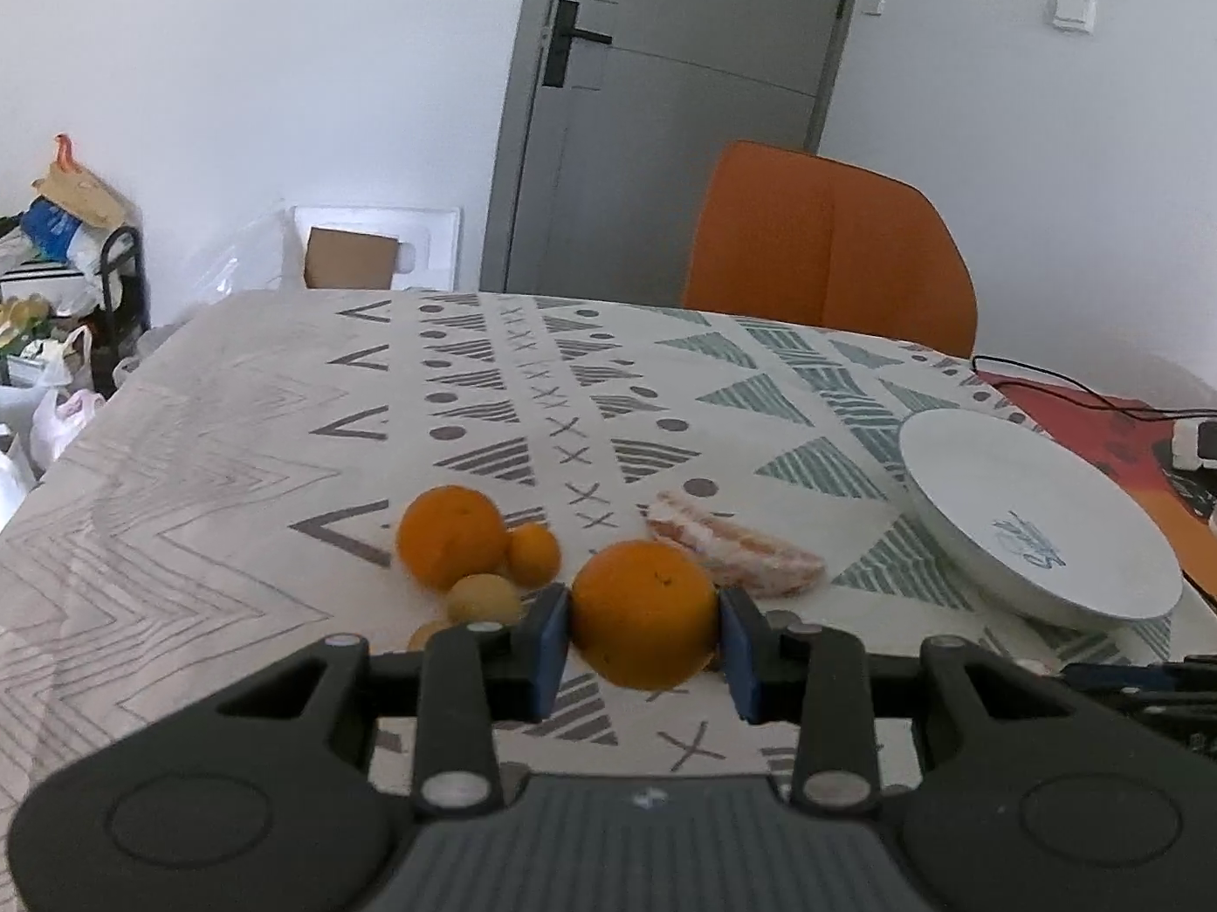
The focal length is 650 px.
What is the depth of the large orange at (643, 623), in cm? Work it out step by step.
True span ~ 3.2 cm
Opposite edges: (643, 540), (643, 689)
Apparent span = 689 - 540 = 149 px
Distance from the camera = focal length * true span / apparent span = 650 * 3.2 / 149 = 14.0 cm
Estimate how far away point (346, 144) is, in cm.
139.1
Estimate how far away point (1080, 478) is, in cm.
38.7
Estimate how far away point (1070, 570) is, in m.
0.330
